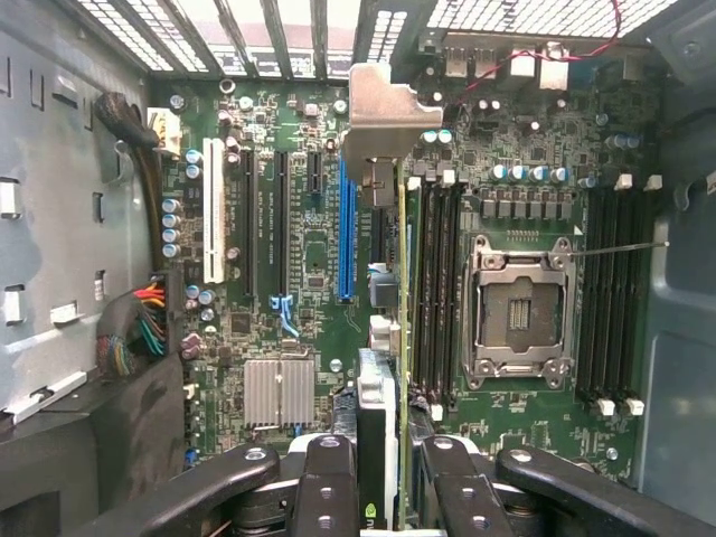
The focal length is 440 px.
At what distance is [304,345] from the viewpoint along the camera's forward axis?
286 millimetres

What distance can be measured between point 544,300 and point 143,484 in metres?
0.255

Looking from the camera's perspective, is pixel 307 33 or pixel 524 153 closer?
pixel 307 33

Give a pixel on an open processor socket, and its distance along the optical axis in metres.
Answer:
[520, 303], 0.291 metres

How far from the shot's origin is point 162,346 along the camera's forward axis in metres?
0.257

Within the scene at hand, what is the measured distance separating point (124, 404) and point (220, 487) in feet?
0.423

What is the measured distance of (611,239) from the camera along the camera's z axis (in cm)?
29.1

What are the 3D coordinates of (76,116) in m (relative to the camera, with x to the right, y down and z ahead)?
(-0.126, -0.070, 0.195)

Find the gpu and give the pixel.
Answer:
(399, 337)

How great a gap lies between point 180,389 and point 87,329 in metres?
0.070

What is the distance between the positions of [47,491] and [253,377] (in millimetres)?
135

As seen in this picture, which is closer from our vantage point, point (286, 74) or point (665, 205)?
point (286, 74)

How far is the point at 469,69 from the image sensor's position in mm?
267

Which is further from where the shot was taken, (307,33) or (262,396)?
(262,396)

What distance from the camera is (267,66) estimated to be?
0.253 m

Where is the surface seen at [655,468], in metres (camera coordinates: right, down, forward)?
(0.200, 0.131, 0.292)

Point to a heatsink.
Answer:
[278,392]

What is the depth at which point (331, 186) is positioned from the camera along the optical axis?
27.9 centimetres

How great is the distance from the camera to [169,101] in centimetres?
26.8

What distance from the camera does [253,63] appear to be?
0.812 feet
